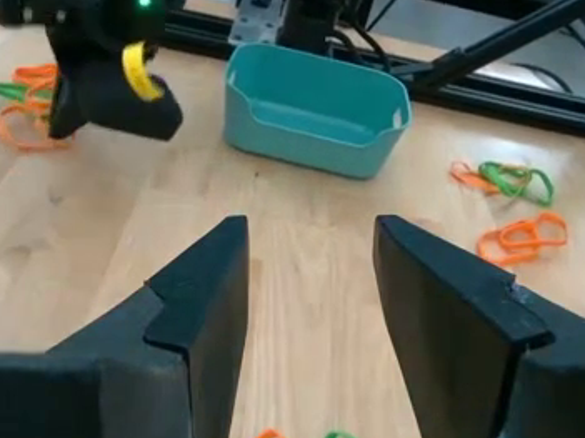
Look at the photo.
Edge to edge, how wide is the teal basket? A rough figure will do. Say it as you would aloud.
six inches
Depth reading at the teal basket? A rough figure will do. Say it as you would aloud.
twenty inches
